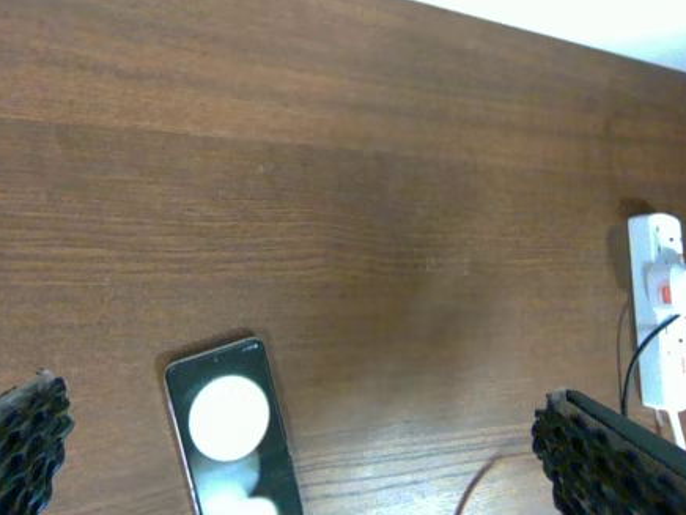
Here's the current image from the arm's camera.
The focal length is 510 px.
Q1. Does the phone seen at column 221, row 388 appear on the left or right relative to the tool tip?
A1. Left, that's it.

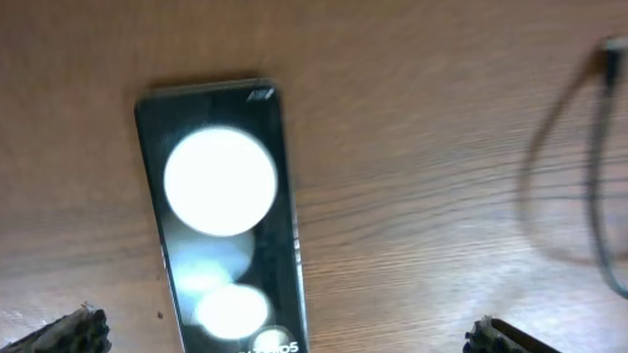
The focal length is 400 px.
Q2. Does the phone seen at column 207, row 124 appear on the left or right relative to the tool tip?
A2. Left, that's it.

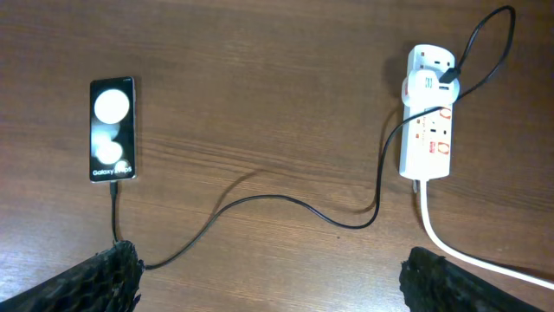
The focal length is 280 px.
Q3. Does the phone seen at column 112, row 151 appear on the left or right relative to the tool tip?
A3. Left, that's it.

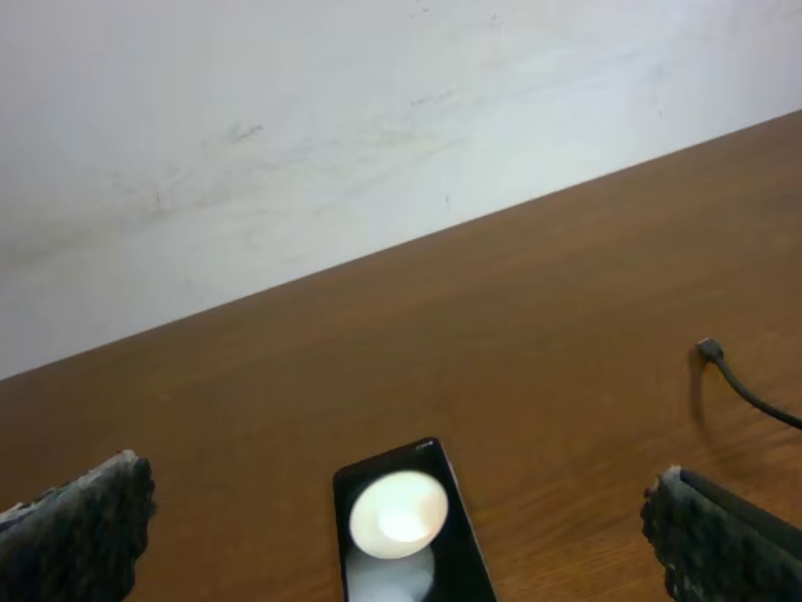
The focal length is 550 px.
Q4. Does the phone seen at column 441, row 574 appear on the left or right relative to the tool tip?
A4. Right, that's it.

